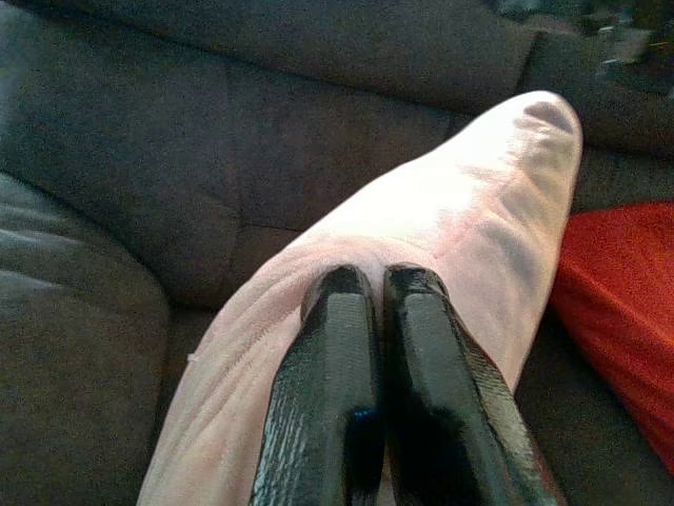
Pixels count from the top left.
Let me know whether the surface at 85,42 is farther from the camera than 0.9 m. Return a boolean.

False

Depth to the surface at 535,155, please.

30.8 cm.

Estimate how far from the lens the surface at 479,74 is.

56.2 cm.

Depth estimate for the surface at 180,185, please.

48.6 cm.

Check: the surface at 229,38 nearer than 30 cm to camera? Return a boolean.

False

